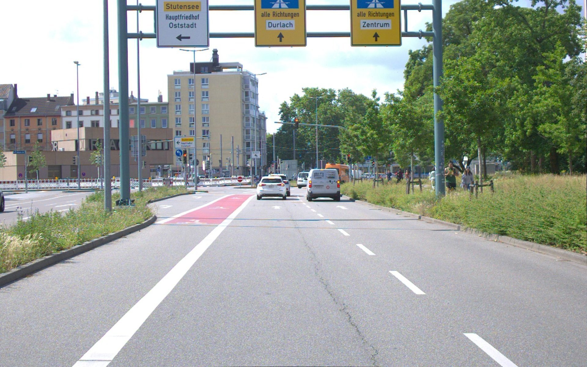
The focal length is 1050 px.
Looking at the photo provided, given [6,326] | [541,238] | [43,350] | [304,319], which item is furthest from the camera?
[541,238]

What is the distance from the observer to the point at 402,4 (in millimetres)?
35605

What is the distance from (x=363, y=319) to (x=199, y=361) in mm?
2873

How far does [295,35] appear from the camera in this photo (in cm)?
3528

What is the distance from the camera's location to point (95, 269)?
49.7 feet

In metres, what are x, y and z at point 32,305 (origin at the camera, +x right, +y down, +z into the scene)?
(-2.79, 1.35, 11.27)

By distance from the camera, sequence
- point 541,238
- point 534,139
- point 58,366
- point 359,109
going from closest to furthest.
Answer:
point 58,366 → point 541,238 → point 534,139 → point 359,109

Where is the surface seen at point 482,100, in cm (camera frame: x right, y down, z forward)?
(522, -215, 2856)

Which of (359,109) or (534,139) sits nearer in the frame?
(534,139)

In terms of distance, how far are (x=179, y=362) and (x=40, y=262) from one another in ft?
24.7

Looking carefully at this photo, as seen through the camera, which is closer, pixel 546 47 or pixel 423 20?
pixel 423 20

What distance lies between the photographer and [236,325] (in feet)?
32.9

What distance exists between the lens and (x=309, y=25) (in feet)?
116

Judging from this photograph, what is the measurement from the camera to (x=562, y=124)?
5828 centimetres

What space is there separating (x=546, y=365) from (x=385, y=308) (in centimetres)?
346

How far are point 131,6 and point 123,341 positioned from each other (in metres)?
27.0

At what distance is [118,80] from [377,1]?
1019 cm

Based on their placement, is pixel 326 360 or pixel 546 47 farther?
pixel 546 47

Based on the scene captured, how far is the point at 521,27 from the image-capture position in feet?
216

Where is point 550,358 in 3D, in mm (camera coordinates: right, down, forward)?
(2083, 1426, 8416)

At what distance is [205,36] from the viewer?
115 feet

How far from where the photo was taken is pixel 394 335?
960cm

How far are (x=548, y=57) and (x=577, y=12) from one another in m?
5.56
